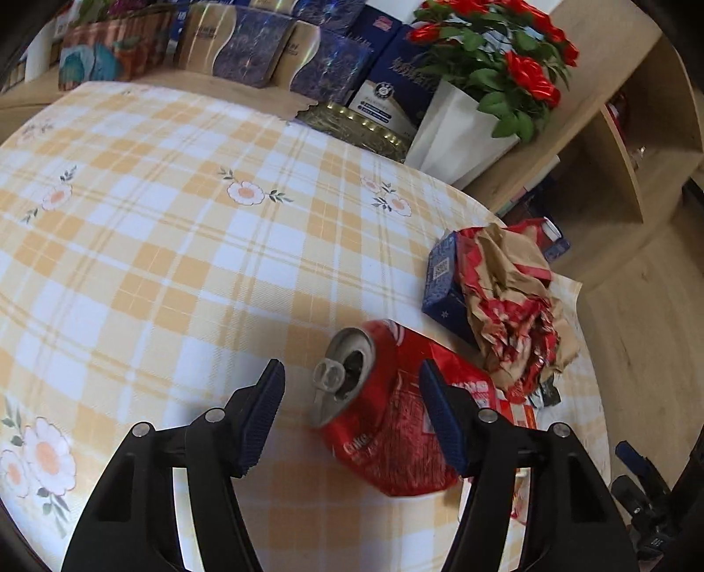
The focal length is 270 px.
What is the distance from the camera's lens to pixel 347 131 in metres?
0.438

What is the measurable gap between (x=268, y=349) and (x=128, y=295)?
0.088 m

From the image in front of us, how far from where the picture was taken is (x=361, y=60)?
393 millimetres

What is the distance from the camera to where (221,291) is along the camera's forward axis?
0.477 ft

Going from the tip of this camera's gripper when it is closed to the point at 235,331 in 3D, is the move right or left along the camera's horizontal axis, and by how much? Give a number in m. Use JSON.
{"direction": "left", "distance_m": 0.062}

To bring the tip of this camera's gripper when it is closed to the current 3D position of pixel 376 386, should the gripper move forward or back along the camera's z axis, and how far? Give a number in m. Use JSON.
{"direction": "back", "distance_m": 0.021}

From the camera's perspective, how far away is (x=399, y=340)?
13.1 cm

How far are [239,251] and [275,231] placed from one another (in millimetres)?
35

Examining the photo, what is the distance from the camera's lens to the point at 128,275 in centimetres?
11.8

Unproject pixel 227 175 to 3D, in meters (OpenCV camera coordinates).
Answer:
(-0.103, -0.098, 0.196)

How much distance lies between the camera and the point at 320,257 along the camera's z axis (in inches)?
7.78

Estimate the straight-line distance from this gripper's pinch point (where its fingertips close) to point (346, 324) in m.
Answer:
0.050

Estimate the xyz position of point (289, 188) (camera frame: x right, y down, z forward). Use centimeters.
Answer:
(-5.4, -9.3, 22.4)

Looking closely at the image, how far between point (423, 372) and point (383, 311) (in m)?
0.092

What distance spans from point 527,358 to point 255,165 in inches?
10.51

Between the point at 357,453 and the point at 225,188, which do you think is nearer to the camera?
the point at 357,453

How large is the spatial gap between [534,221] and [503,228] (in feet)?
0.141

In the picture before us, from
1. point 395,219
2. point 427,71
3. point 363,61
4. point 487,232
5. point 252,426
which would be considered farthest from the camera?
point 363,61

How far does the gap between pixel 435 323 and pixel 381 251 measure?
8.0cm

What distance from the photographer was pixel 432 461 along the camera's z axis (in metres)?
0.102

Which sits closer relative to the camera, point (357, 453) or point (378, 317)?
point (357, 453)

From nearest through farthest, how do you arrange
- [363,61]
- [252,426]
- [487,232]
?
1. [252,426]
2. [487,232]
3. [363,61]

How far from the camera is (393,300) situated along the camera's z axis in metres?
0.212

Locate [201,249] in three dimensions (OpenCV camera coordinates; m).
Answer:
(-0.094, -0.027, 0.152)

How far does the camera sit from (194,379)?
0.113 meters

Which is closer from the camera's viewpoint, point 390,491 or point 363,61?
point 390,491

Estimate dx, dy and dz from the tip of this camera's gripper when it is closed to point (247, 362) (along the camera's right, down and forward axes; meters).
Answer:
(-0.054, 0.002, 0.002)
